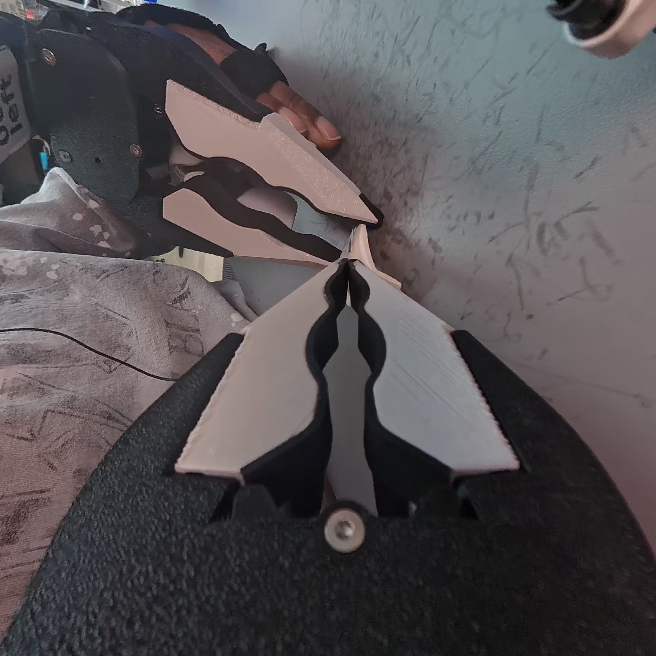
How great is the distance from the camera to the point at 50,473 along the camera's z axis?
0.220 metres

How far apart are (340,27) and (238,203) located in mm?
101

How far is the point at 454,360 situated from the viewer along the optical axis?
8.7 centimetres

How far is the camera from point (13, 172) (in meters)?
3.740

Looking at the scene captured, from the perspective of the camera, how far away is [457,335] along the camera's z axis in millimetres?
94

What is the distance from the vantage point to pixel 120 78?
0.140m

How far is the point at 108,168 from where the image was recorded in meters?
0.172

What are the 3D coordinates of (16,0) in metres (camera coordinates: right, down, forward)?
(-1.376, -1.463, 1.561)

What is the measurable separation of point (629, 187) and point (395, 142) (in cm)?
9.2

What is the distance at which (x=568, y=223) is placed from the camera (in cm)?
9.7

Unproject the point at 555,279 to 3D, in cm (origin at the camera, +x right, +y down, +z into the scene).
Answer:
(6.9, -1.5, 10.3)

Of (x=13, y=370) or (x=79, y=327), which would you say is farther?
(x=79, y=327)

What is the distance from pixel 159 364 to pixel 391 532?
25.2 centimetres

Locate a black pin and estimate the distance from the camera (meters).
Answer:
(600, 4), 0.034 meters

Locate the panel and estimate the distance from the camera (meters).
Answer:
(364, 247), 0.150 meters

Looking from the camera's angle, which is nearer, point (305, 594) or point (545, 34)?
point (305, 594)

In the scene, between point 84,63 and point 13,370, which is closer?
point 84,63

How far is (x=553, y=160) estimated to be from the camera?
97 millimetres

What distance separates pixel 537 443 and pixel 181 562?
6.2 centimetres
